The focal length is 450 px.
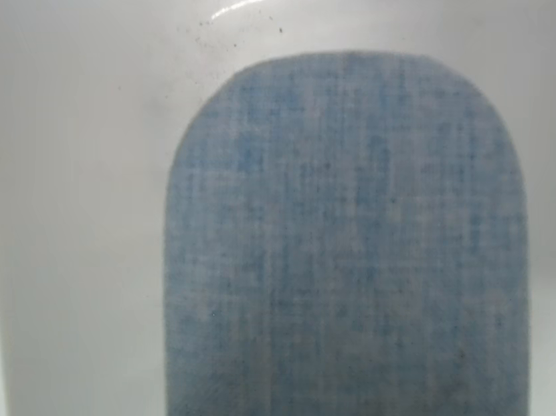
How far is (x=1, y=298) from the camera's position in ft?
0.415

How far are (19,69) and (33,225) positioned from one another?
0.038 meters

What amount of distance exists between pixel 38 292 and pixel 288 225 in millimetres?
95

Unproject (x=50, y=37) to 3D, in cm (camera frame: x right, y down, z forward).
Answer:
(-6.0, -4.3, 13.1)

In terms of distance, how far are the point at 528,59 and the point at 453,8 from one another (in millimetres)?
27

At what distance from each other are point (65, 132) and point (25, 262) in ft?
0.114

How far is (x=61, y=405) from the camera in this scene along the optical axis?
13.9 centimetres

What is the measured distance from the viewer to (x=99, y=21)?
0.450 feet

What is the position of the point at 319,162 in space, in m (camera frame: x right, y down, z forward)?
(0.006, -0.006, 0.065)

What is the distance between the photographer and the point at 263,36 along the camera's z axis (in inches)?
6.03

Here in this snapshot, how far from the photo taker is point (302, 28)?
14.8cm

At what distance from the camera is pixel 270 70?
0.068 metres

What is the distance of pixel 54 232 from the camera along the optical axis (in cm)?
13.6

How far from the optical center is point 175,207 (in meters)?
0.071

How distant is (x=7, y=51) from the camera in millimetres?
124

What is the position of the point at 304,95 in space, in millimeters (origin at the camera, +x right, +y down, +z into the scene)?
(4, -15, 66)

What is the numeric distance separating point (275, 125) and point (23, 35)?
0.093 metres
